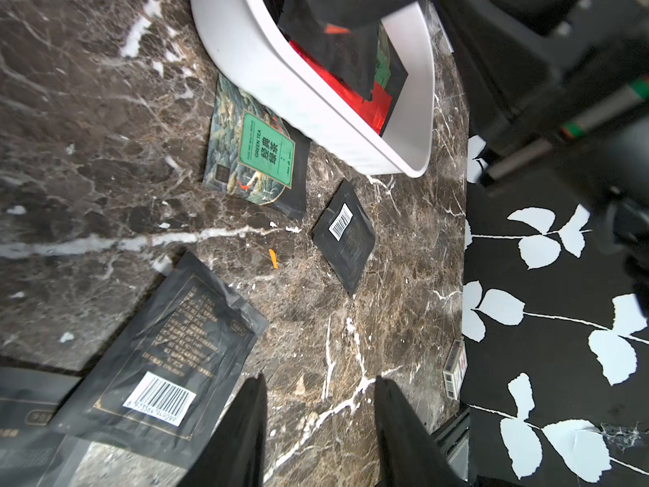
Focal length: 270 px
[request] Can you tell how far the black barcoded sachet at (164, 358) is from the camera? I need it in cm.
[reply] roughly 15.1 cm
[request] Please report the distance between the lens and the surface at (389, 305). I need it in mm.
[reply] roughly 357 mm
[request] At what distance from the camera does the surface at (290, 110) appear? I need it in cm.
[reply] roughly 19.3 cm
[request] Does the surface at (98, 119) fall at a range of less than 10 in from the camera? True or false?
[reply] true
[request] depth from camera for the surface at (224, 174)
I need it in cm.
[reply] roughly 17.1 cm
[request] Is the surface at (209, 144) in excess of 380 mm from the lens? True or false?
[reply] false
